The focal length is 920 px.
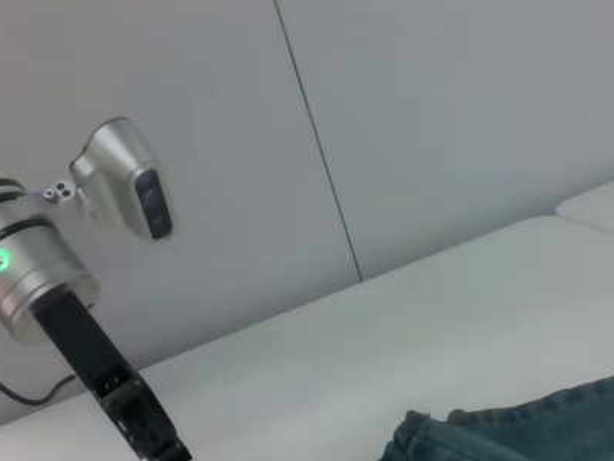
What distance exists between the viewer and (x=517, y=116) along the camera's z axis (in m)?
0.892

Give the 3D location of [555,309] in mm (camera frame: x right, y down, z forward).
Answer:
(186, 59, 689)

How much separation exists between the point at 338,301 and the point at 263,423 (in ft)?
0.696

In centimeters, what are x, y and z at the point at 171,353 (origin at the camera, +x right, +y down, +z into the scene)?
(-12.6, 11.5, 86.4)

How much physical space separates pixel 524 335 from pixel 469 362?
0.158ft

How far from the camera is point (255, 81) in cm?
82.4

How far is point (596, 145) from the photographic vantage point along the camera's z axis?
0.921m

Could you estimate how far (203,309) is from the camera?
34.00 inches

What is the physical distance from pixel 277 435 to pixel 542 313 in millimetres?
219

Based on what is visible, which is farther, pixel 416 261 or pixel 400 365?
pixel 416 261

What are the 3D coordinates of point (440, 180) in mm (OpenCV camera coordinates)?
(129, -48, 890)

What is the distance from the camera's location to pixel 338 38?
0.832m

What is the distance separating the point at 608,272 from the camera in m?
0.719

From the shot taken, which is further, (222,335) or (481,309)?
(222,335)

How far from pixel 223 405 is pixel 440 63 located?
37.6 centimetres

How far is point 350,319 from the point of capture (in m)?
0.796

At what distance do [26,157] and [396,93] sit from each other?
0.331 meters

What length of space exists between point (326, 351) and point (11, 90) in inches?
13.18

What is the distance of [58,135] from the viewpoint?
0.793 meters

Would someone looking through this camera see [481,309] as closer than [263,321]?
Yes

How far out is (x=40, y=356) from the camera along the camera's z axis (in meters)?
0.833
